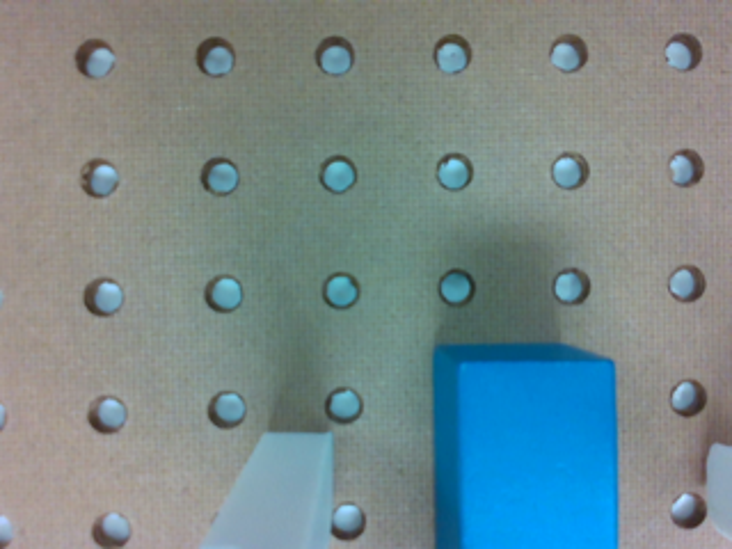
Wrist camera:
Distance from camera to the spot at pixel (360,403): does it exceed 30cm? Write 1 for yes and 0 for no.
0
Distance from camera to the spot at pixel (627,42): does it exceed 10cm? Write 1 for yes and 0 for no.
1
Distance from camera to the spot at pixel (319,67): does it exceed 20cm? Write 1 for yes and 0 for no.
0
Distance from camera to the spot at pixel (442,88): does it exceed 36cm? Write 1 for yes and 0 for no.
0
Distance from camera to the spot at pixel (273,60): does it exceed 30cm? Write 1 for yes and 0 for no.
0
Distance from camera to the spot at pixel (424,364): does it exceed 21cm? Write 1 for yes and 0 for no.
0
